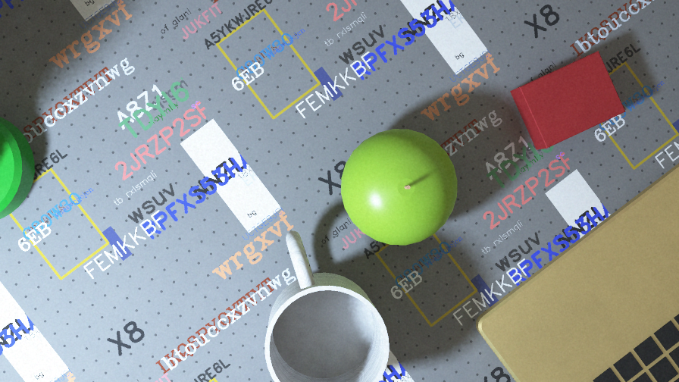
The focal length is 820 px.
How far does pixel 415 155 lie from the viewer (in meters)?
0.54

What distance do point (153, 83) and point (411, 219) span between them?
8.44 inches

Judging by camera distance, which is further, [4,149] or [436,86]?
[436,86]

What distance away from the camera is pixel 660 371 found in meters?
0.60

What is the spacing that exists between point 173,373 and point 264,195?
14.6 cm

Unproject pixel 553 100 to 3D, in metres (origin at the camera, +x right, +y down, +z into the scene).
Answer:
(0.153, -0.065, 0.583)

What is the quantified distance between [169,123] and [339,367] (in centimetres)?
21.7

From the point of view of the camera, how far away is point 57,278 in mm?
591

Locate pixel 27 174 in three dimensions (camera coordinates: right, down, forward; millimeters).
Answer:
(-218, -11, 571)

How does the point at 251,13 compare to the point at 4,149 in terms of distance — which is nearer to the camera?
the point at 4,149

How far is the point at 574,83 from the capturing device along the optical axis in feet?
1.92

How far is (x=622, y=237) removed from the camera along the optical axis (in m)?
0.60

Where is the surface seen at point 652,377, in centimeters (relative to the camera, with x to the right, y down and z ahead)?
(23.1, 13.7, 60.3)

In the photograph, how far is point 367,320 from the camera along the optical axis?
0.60m

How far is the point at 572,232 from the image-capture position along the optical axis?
61.1 cm

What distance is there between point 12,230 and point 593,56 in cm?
43.5

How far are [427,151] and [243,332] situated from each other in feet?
0.63

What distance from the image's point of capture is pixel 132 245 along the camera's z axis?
0.59 metres

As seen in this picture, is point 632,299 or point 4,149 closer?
point 4,149

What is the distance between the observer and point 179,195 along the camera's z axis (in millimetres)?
595

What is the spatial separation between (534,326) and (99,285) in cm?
31.8
